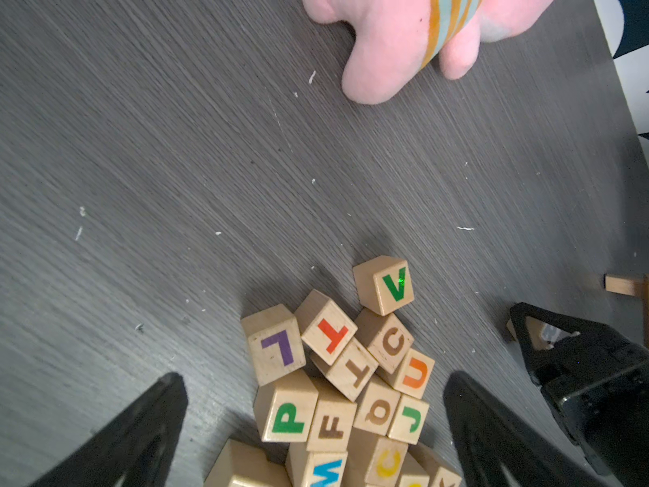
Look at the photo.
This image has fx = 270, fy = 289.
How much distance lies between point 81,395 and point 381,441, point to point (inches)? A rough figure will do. 7
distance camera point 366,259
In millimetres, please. 216
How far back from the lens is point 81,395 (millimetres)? 139
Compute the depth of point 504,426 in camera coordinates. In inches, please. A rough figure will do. 3
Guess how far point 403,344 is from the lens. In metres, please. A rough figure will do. 0.20
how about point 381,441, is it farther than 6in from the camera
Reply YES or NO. YES
